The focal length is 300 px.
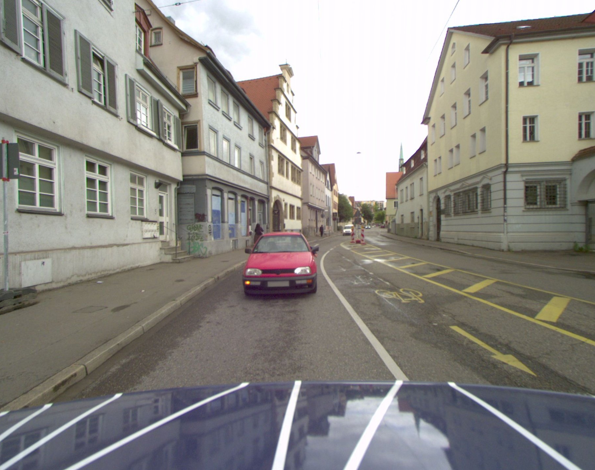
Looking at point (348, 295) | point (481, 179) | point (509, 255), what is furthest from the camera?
point (481, 179)

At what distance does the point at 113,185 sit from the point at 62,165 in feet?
6.19

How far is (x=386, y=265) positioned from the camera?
12209 mm

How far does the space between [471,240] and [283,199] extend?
50.3 ft

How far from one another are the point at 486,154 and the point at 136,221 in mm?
18052

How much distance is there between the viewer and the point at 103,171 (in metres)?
9.05

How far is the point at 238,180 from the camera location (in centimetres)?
1796

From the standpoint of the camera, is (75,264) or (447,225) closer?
(75,264)

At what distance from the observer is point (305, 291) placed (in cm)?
664

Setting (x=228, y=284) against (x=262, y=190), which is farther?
(x=262, y=190)

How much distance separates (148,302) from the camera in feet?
21.1

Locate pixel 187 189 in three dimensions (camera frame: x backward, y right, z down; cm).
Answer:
(-1429, -528, -217)

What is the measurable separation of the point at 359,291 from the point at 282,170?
21.6 meters

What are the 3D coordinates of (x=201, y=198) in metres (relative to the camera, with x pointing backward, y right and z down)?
(-14.18, -4.55, -1.73)

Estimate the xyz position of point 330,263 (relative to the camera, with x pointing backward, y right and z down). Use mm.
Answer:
(-13339, 1477, 1254)

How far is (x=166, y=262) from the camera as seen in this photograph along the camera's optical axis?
1197 centimetres

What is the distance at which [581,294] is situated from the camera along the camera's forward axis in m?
6.98

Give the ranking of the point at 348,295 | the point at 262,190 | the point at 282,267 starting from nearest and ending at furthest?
the point at 282,267 < the point at 348,295 < the point at 262,190

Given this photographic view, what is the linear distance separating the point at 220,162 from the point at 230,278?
7.87 meters

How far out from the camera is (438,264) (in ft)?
40.8

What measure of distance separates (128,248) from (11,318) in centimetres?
491

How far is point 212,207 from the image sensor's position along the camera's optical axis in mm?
15072
